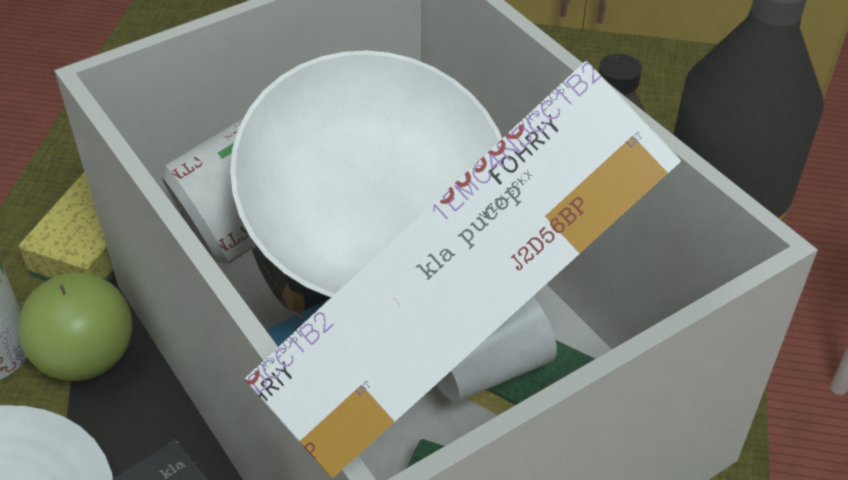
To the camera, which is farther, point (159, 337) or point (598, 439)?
point (159, 337)

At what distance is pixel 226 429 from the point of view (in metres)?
0.75

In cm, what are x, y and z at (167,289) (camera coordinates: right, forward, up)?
(-16.8, 72.5, -3.2)

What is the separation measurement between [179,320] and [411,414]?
18.8 centimetres

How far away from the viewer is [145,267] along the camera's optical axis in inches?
29.94

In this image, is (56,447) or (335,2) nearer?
(56,447)

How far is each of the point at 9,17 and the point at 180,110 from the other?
202.0 cm

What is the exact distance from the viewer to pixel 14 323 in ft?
2.69

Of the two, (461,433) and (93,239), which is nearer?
(461,433)

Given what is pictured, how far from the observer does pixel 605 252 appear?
0.81 meters

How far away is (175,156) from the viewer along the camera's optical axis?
0.84 metres

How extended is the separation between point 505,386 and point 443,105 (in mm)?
207

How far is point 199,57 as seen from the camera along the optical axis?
31.26 inches

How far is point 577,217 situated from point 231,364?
262 mm

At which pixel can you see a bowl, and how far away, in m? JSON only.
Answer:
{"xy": [350, 159], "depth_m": 0.742}

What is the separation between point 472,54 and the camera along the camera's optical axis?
85.2 centimetres

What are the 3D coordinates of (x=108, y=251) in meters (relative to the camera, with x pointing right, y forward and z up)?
(-0.248, 0.872, -0.009)

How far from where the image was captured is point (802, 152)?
2.305ft
